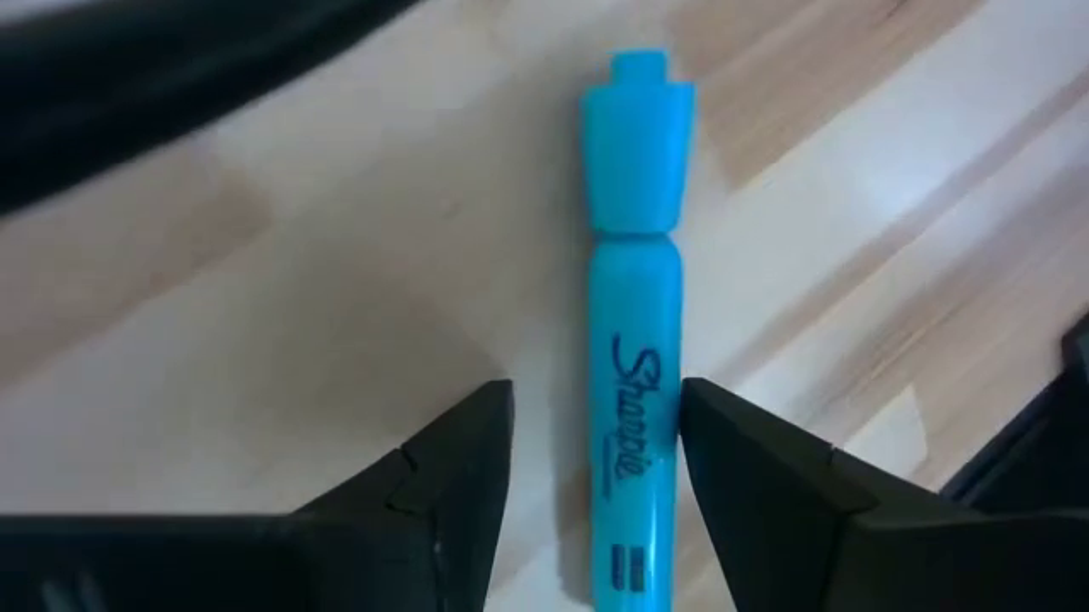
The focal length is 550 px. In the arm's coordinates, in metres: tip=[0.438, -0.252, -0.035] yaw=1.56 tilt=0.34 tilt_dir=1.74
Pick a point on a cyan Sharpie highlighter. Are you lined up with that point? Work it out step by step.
Cyan Sharpie highlighter: at (633, 306)
Where the gripper would land: (599, 407)
Offset right in the picture ≈ 0.001 m
Offset up in the picture ≈ 0.024 m
Picture right, in the arm's axes = (cos(yaw), sin(yaw)) = (cos(1.56), sin(1.56)) = (0.011, 1.000)
Picture up, in the arm's axes = (-sin(yaw), cos(yaw)) = (-1.000, 0.011)
Move = offset right × picture right + offset up × picture up = 0.001 × (0.011, 1.000) + 0.024 × (-1.000, 0.011) = (-0.024, 0.001) m
New position = tip + move = (0.438, -0.252) + (-0.024, 0.001) = (0.414, -0.251) m
Distance to move = √((-0.024)² + 0.001²) = 0.024 m
Lined up (within 0.02 m)? 0.024 ≥ 0.02, so no
